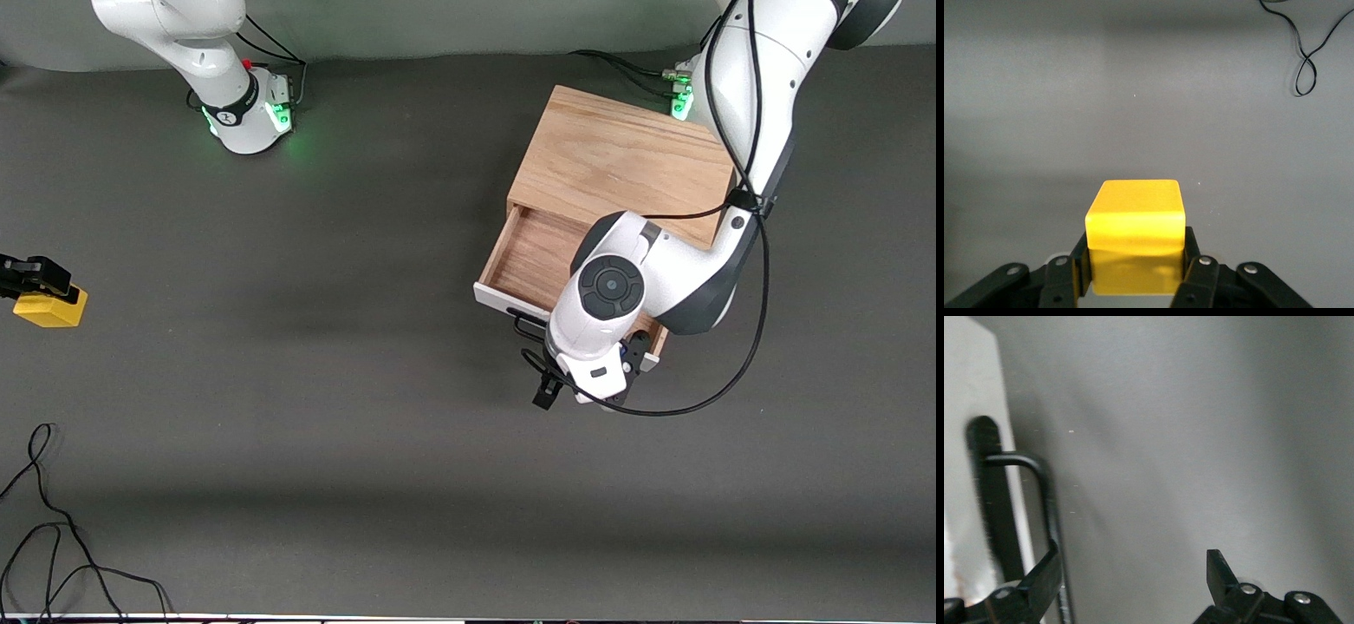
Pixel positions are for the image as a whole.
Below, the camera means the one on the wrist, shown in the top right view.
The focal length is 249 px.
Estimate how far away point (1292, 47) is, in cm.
48.8
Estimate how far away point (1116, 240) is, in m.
0.13
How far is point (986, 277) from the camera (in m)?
0.10
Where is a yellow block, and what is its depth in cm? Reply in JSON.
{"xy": [1135, 234], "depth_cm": 12.9}
